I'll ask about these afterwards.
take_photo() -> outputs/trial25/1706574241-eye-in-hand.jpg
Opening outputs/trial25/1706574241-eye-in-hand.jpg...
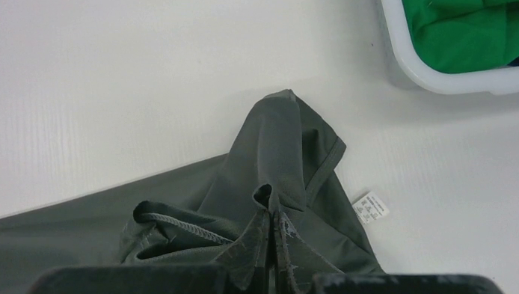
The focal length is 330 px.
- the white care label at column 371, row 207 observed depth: 29.9 centimeters
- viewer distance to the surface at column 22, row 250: 29.5 centimeters
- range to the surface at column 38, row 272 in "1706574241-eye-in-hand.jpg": 28.9 centimeters
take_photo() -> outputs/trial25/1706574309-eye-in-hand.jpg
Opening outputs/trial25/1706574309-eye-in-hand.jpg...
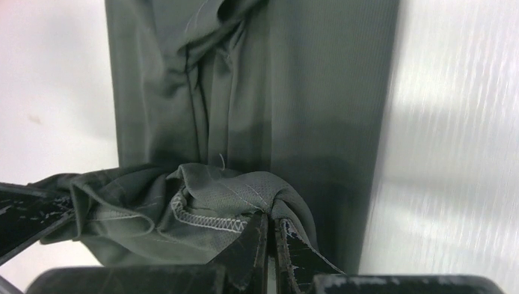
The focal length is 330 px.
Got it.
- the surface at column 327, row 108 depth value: 16.9 centimeters
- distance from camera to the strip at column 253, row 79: 19.0 centimeters
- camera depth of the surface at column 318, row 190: 17.8 centimeters
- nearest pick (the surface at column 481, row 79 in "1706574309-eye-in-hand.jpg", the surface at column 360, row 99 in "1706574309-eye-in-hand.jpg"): the surface at column 481, row 79 in "1706574309-eye-in-hand.jpg"
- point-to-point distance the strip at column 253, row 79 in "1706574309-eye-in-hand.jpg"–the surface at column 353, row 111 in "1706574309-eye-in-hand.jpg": 6.2 centimeters
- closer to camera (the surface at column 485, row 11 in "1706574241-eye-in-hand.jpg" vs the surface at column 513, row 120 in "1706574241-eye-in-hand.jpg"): the surface at column 485, row 11 in "1706574241-eye-in-hand.jpg"
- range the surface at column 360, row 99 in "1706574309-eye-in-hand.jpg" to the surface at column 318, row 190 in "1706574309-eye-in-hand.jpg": 5.4 centimeters
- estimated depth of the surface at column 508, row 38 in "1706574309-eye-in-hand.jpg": 12.5 centimeters
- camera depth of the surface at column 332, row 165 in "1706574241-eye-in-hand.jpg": 30.0 centimeters
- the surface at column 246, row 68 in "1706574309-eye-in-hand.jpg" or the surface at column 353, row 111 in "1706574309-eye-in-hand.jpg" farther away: the surface at column 246, row 68 in "1706574309-eye-in-hand.jpg"
